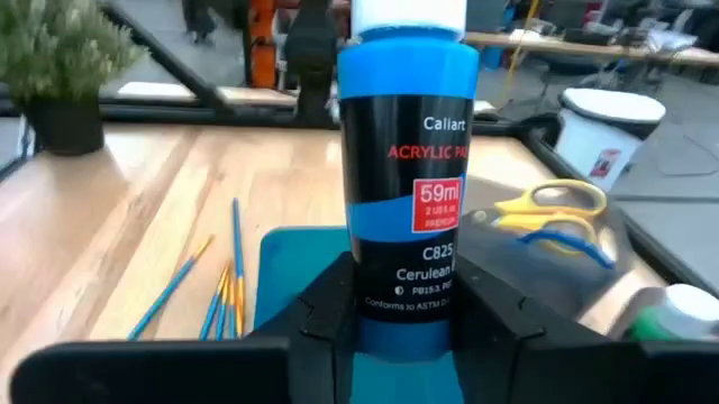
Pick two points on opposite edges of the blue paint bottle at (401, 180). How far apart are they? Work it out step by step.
Physical size ≈ 2.8 cm
Endpoints: (344, 180), (465, 180)
Size in pixels = 465 − 344 = 121 px
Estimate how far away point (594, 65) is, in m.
2.705
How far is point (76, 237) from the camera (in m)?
0.354
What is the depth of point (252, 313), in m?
0.302
